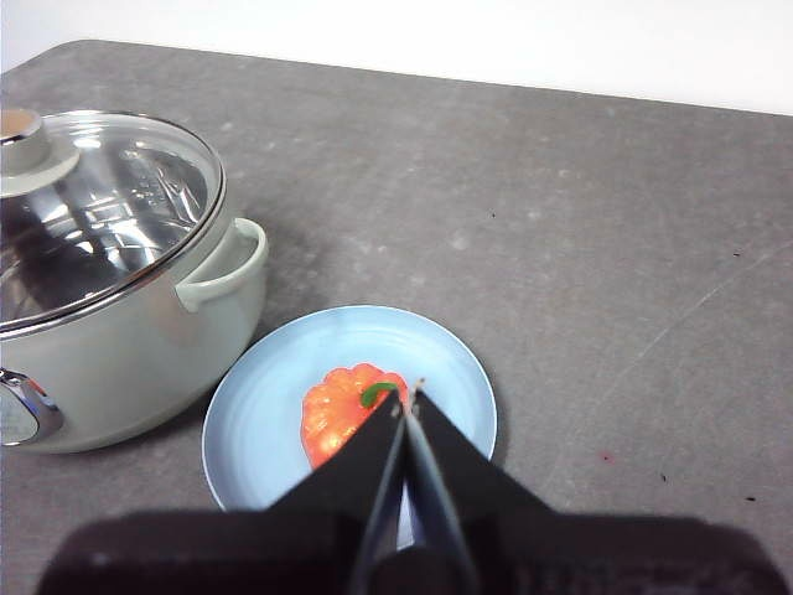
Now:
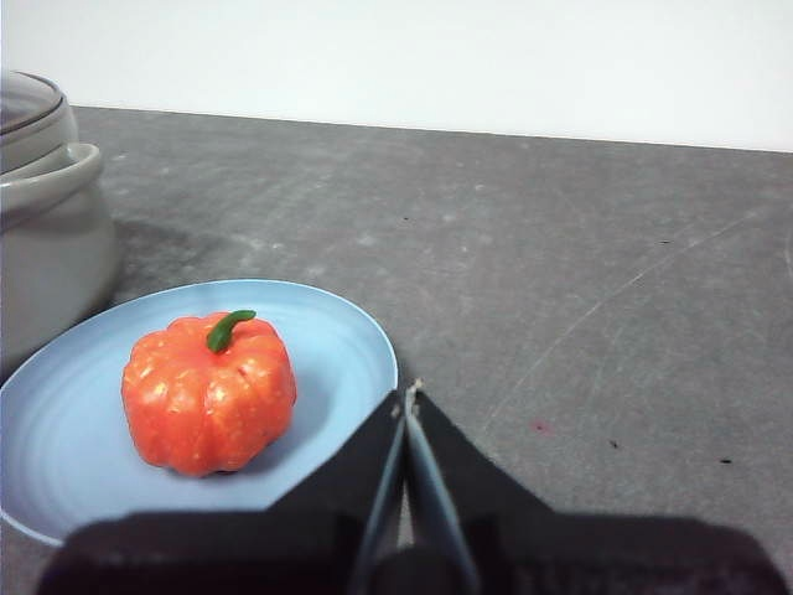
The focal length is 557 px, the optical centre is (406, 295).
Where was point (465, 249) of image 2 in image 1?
[548, 257]
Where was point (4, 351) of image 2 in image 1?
[203, 382]
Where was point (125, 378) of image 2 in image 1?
[305, 427]
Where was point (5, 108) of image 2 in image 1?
[162, 153]
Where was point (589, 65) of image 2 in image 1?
[687, 28]
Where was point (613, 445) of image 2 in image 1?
[663, 478]
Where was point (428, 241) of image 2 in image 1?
[514, 245]
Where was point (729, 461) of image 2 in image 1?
[753, 499]
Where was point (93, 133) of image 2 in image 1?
[193, 90]
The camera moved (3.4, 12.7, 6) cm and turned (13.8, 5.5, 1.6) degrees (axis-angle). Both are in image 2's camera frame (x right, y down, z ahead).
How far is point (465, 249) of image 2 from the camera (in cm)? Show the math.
In image 1: (548, 257)
Lens distortion: small
With the camera's turn undone = (548, 257) rotated by (-13.8, -5.5, -1.6) degrees = (494, 388)
Shift in y = 388 - 249 = 139 px
Pixels from centre = 388 - 295 = 93 px
Depth = (focal length × move down - pixels from centre × move ahead) / shift = (557 × 12.7 - 93 × 6) / 139 = (7073.9 - 558) / 139 = 6515.9 / 139 = 46.9 cm
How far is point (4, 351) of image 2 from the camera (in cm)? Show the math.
In image 1: (203, 382)
Lens distortion: small
With the camera's turn undone = (203, 382) rotated by (-13.8, -5.5, -1.6) degrees = (127, 542)
Shift in y = 542 - 351 = 191 px
Pixels from centre = 542 - 295 = 247 px
Depth = (focal length × move down - pixels from centre × move ahead) / shift = (557 × 12.7 - 247 × 6) / 191 = (7073.9 - 1482) / 191 = 5591.9 / 191 = 29.3 cm
